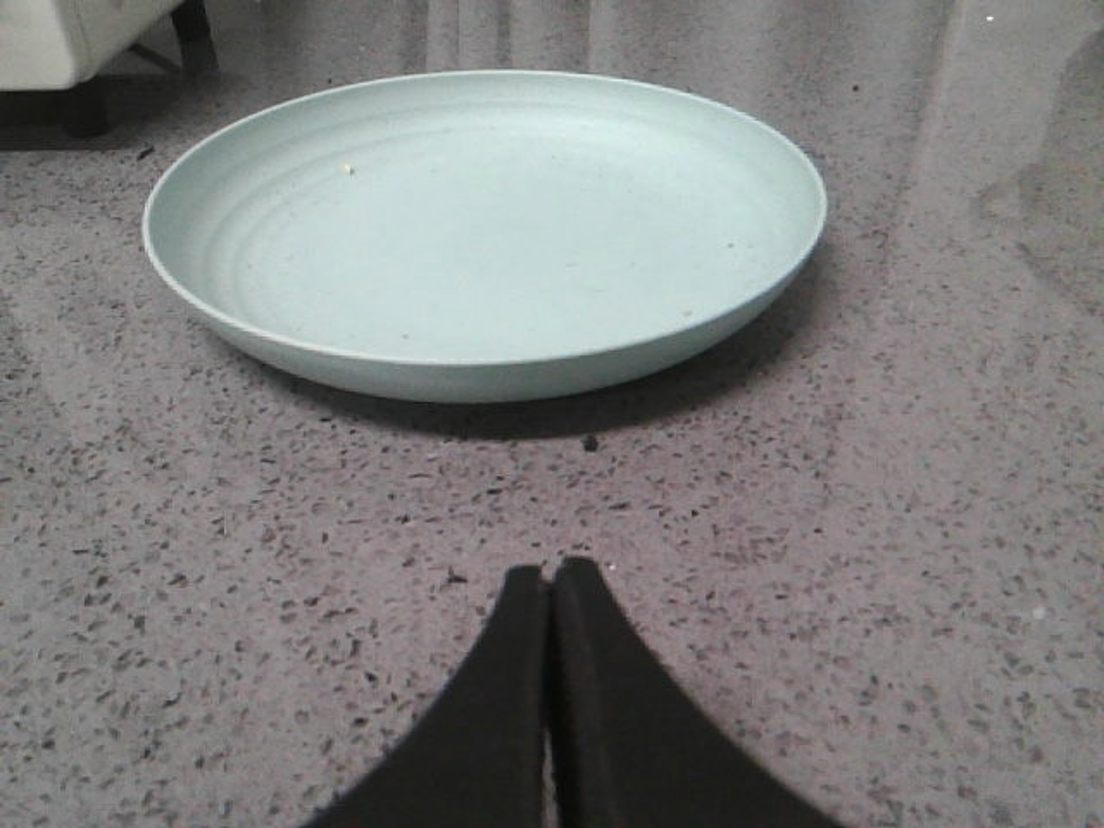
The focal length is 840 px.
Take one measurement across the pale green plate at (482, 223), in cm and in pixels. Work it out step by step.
Physical span ~ 18.1 cm
Edges: (142, 237), (821, 237)
Span in pixels = 821 - 142 = 679 px
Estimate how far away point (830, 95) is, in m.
0.400
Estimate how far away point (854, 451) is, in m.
0.201
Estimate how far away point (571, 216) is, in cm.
29.0
